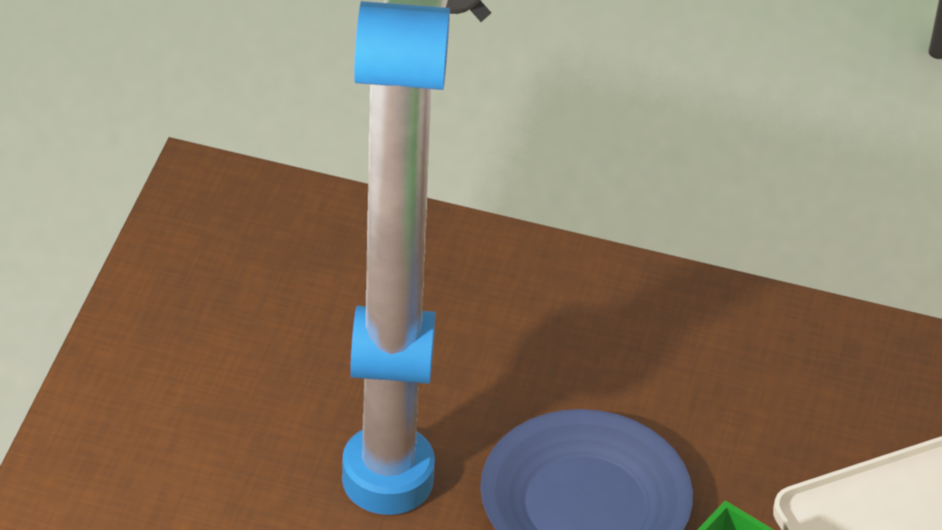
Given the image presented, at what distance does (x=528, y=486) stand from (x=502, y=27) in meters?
1.745

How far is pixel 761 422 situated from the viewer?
272.8cm

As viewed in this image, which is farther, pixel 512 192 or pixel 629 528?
pixel 512 192

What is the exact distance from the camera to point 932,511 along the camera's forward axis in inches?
104.87

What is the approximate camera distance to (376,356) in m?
2.510

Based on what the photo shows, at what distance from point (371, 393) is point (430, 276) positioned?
29.1 cm

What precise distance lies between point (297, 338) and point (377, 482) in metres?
0.207

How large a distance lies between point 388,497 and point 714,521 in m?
0.275

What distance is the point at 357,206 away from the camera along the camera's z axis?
288.7 centimetres

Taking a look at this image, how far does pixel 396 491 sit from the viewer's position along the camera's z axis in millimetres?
2615

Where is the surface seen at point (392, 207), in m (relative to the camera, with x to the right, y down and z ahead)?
(-0.059, -0.043, 2.364)

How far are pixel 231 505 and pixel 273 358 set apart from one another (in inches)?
6.62

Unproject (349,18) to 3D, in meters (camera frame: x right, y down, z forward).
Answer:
(-0.168, -0.340, 4.330)

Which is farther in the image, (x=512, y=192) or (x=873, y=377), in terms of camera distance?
(x=512, y=192)

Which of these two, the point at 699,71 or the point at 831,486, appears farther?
the point at 699,71

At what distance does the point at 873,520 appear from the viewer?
8.708 feet

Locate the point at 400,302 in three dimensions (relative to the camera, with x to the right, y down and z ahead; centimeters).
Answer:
(-5.5, 3.0, 245.8)

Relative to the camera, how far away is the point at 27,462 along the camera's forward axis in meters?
2.661

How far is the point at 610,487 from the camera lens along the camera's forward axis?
8.743ft

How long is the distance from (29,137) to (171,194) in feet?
4.252

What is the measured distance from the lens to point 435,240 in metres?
2.862
